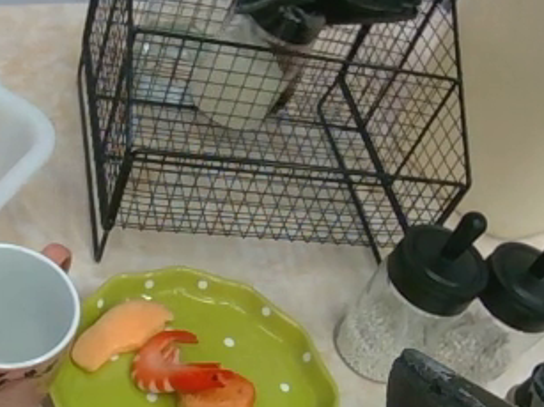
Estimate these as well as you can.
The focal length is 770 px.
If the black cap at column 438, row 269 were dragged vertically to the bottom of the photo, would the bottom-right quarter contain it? Yes
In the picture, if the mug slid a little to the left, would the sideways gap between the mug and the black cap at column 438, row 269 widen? Yes
